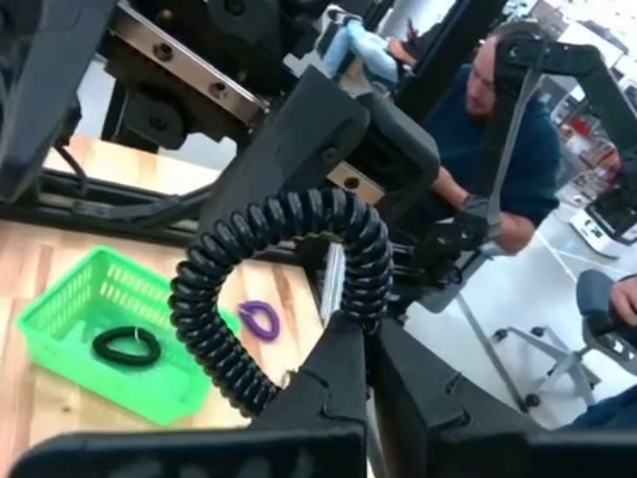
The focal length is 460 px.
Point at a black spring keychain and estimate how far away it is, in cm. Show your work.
Pixel: (131, 357)
Edges: (126, 326), (126, 364)
Size in pixels = 364 - 326 = 38 px
Real size ~ 3.7 cm
Distance from the camera = focal length * real size / size in pixels = 460 * 3.7 / 38 = 44.8 cm
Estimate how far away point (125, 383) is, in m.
0.36
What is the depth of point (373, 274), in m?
0.10
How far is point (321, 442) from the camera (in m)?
0.04
